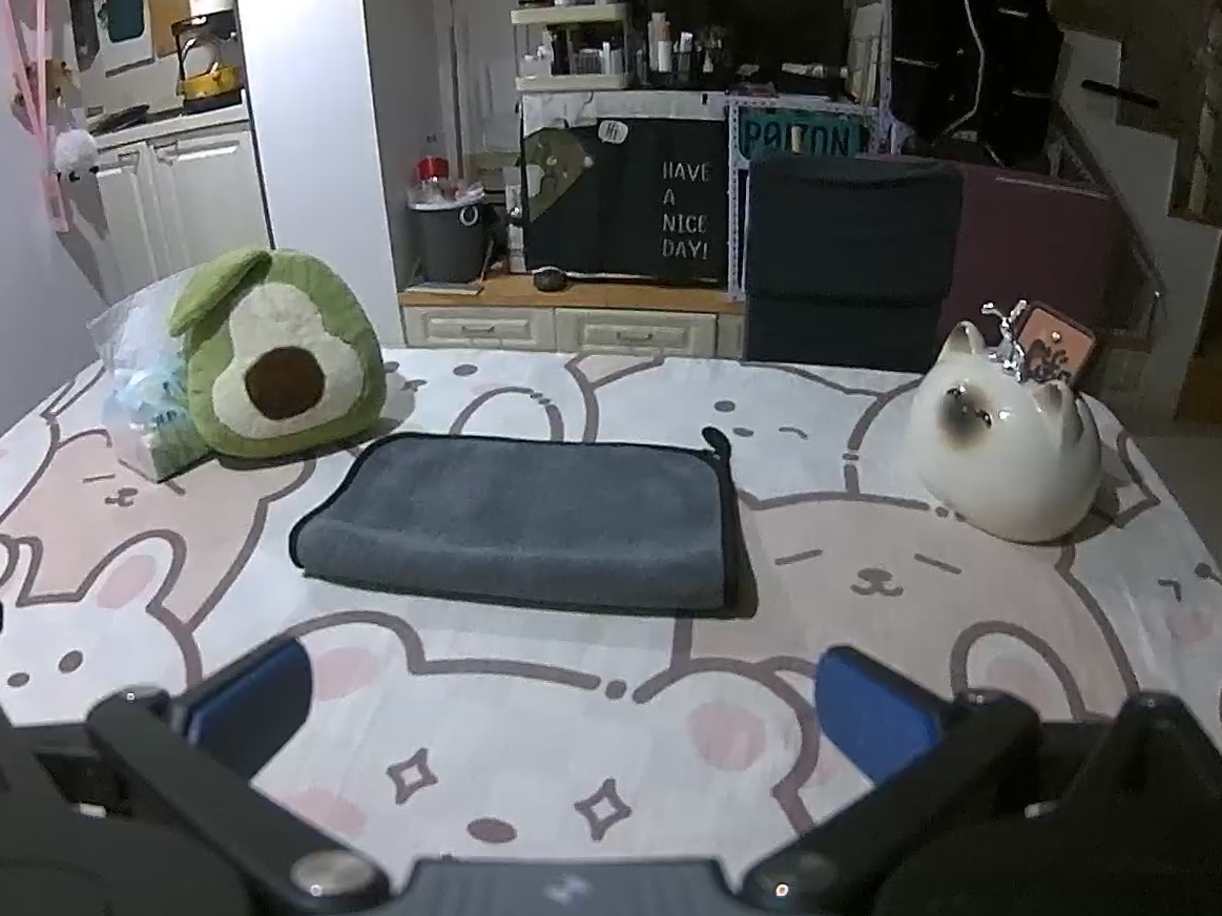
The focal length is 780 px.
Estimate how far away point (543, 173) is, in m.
2.194
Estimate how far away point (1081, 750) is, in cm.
7.6
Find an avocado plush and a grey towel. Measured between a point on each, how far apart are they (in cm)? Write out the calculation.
Avocado plush: pixel (277, 340), depth ≈ 62.0 cm
Grey towel: pixel (511, 520), depth ≈ 54.7 cm
Offset across the image ≈ 24.9 cm
Depth offset = 62.0 - 54.7 = 7.3 cm
Distance = √(offset across the image² + depth offset²) = √(24.9² + 7.3²) = 25.9 cm
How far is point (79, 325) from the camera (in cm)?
116.7
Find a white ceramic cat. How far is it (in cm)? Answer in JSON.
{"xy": [1007, 450], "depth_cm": 48.3}
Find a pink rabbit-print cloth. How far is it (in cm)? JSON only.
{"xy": [463, 729], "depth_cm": 40.8}
